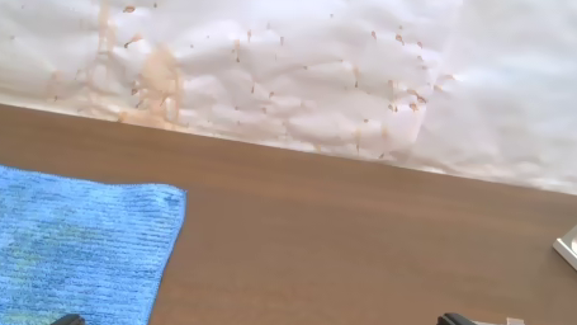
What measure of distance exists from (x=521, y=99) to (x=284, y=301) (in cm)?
49.9

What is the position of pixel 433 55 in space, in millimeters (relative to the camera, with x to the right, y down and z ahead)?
(199, -148, 600)

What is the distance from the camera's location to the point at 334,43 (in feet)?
1.914

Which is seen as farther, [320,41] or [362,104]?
[362,104]

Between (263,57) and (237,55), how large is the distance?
0.035 metres

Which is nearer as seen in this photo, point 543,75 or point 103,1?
point 103,1

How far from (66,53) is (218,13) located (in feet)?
0.720

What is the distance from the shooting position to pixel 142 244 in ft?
1.192

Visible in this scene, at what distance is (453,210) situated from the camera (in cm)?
56.6

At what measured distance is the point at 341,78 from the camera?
60.2cm

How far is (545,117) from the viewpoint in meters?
0.655

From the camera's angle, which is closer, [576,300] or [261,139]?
[576,300]

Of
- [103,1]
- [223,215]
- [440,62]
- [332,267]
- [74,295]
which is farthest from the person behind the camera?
[440,62]

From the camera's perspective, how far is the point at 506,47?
0.608 meters

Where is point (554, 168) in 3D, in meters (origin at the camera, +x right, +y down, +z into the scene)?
(0.421, 0.011, 0.691)

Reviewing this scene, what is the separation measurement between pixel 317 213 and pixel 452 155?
0.965ft

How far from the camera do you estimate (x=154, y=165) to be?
1.644 feet

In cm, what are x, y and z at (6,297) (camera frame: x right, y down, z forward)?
(-20.7, 9.9, 27.8)

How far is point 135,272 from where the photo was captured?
1.083 ft

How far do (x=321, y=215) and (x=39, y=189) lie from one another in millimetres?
306

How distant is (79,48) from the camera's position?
0.553 meters

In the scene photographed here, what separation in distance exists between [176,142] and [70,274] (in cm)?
28.6

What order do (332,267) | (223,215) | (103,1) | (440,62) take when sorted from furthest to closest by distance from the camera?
(440,62) > (103,1) > (223,215) > (332,267)
